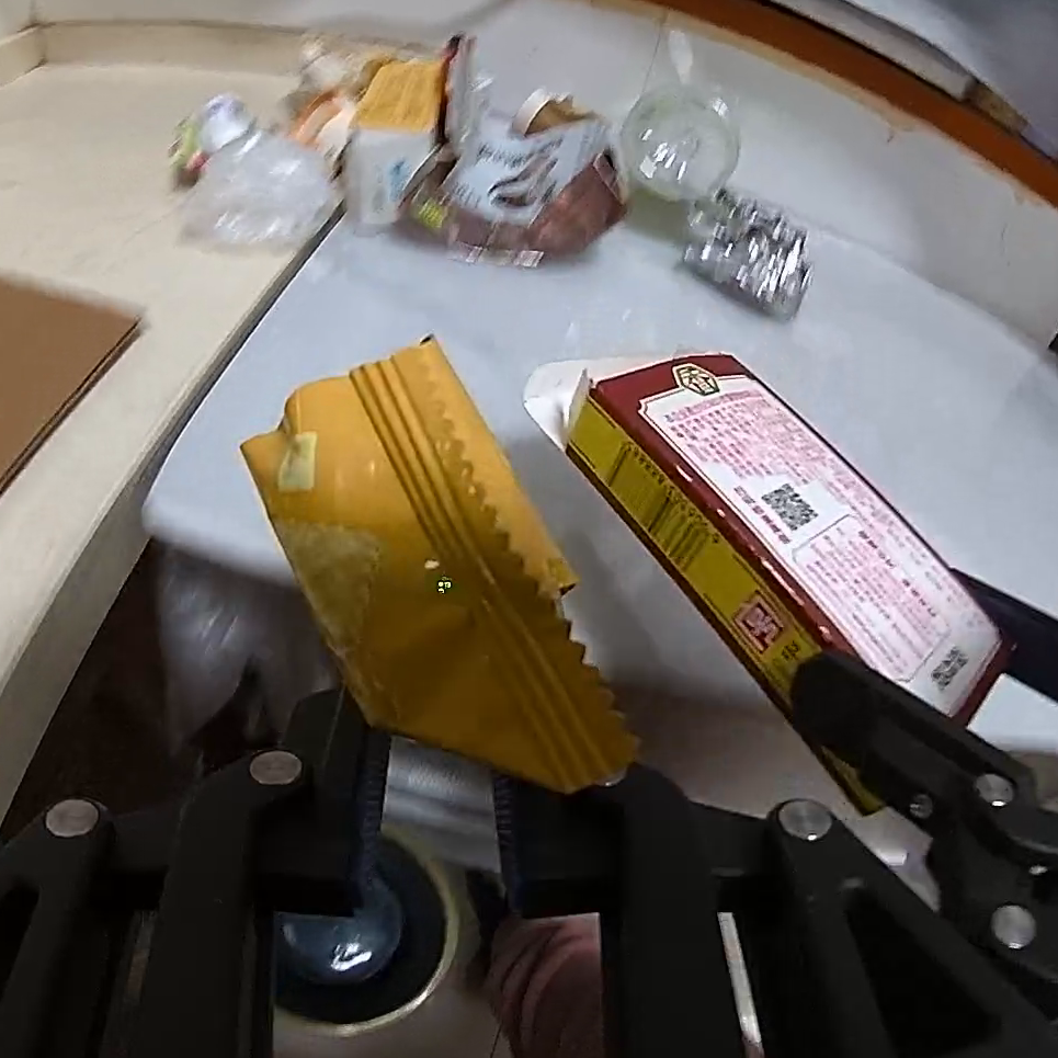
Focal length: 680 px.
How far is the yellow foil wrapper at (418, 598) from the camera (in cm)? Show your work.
Physical span ≈ 3.2 cm
Opposite edges: (327, 643), (550, 536)
Apparent span = √((550 - 327)² + (643 - 536)²) = 247 px
Depth = focal length · physical span / apparent span = 680 · 3.2 / 247 = 8.8 cm
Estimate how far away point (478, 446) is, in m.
0.09
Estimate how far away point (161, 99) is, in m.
0.42
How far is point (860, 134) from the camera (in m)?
0.39
